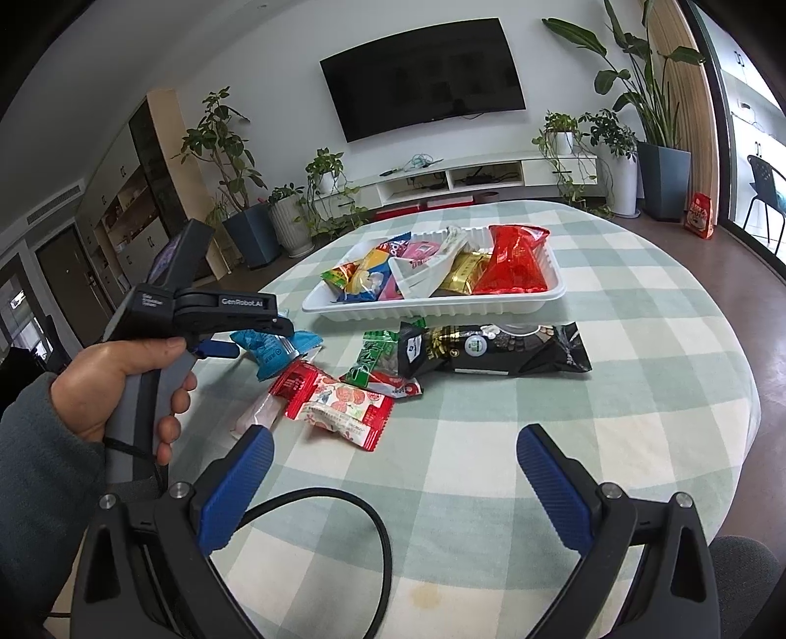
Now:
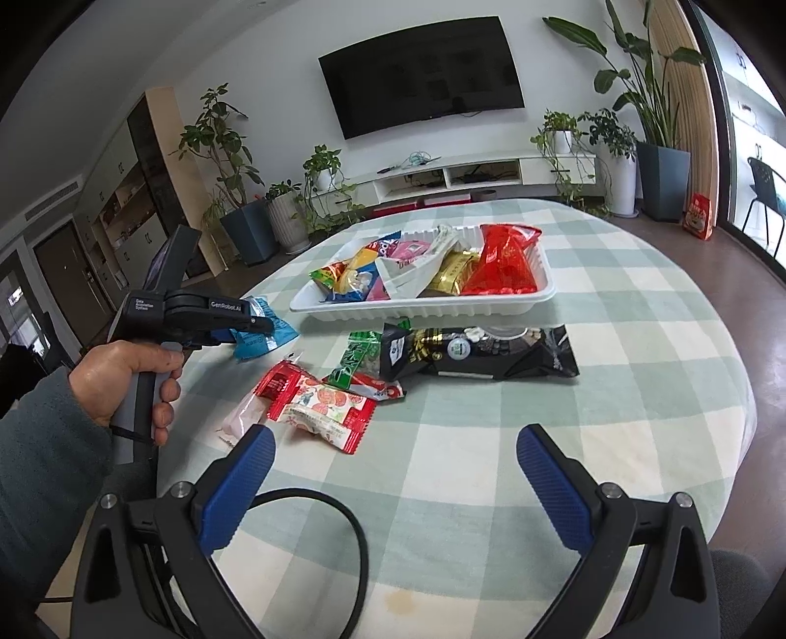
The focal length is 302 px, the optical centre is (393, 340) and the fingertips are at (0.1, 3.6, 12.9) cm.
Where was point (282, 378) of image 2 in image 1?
[298, 377]
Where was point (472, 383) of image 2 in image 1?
[488, 380]
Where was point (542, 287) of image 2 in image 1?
[552, 286]
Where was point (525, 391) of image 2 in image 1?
[540, 386]
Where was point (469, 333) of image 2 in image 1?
[486, 330]
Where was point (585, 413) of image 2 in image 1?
[598, 406]
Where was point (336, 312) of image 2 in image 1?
[349, 312]
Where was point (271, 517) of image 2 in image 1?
[292, 517]
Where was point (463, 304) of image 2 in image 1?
[476, 303]
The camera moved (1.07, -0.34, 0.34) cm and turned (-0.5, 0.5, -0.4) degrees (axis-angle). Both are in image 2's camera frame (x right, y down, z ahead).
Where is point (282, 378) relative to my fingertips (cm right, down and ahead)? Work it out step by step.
Same point in image 1: (298, 377)
Lens distortion: too large to triangulate
Estimated depth ≈ 23.4 cm
Right of the camera ≈ -9.2 cm
Down from the camera ≈ 3.1 cm
From the fingertips = (right, down, depth) − fingertips = (-9.2, 3.1, 23.4) − (0.1, 3.6, 12.9) = (-9.3, -0.5, 10.5) cm
Is that point where the fingertips would close? no
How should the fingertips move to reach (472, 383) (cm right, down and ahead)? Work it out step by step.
Same point in image 1: (488, 380)
Lens distortion: too large to triangulate
Estimated depth ≈ 20.8 cm
Right of the camera ≈ 5.6 cm
Down from the camera ≈ 3.1 cm
From the fingertips = (right, down, depth) − fingertips = (5.6, 3.1, 20.8) − (0.1, 3.6, 12.9) = (5.5, -0.5, 7.9) cm
Is that point where the fingertips would close? no
